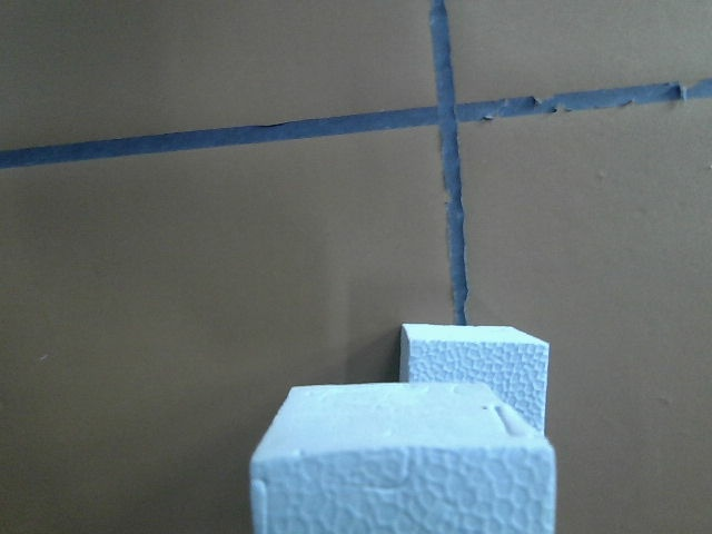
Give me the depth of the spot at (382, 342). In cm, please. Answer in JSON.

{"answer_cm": 28.4}

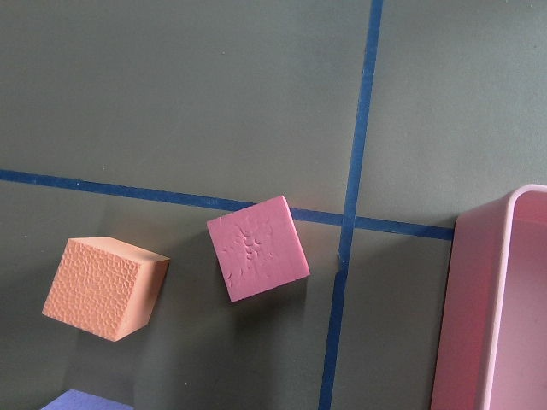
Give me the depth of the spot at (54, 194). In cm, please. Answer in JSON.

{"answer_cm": 36.1}

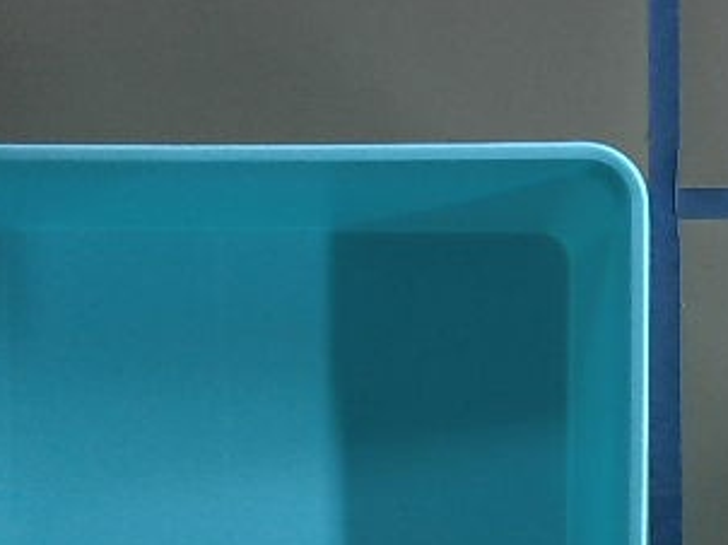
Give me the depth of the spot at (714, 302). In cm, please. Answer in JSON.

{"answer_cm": 35.7}

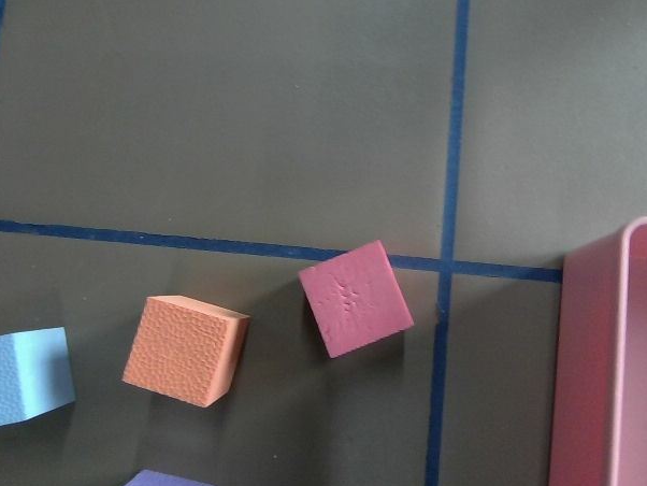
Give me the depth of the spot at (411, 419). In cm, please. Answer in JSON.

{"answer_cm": 38.0}

